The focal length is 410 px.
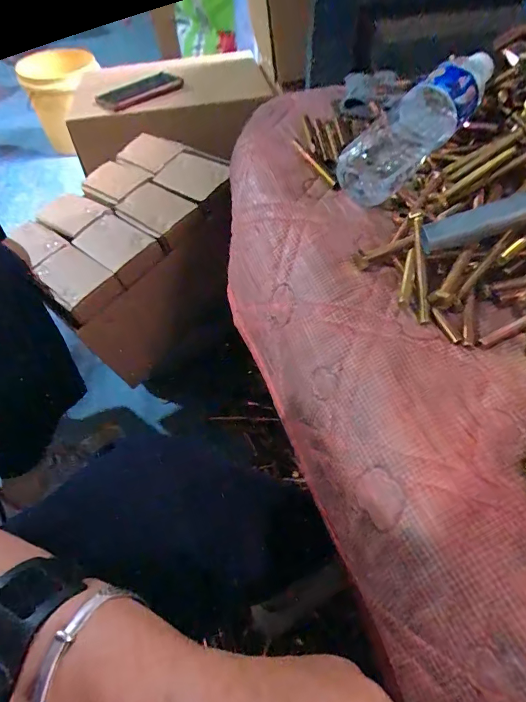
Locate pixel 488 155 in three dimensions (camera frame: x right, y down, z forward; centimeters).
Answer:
(21.8, -18.9, 39.4)

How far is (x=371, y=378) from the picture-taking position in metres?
0.307

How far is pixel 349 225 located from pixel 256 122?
21.5 cm

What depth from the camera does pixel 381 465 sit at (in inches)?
10.86

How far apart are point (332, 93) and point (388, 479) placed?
492 millimetres

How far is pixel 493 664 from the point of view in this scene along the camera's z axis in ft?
0.669

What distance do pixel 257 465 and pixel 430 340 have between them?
55.9 cm

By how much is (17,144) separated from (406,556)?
1.805m

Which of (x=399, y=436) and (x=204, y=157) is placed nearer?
(x=399, y=436)

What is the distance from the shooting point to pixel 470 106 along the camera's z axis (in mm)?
420

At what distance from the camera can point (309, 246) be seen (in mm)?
384

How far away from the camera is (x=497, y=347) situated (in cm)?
31.8

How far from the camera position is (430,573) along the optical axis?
23.5cm

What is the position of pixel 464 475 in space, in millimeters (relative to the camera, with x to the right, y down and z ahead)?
(124, 76, 252)

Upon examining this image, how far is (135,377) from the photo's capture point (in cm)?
68.8

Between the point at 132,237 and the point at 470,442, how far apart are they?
0.533 metres

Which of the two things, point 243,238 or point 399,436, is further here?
point 243,238

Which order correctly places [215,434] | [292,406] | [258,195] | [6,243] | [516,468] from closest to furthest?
[516,468] < [292,406] < [258,195] < [6,243] < [215,434]

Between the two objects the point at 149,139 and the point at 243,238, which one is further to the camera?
the point at 149,139

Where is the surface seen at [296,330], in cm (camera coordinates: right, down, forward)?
(3.0, -1.8, 36.5)

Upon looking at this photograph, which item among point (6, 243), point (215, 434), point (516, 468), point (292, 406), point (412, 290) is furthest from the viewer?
point (215, 434)

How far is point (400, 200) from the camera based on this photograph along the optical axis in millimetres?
409

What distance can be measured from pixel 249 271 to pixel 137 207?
0.342m
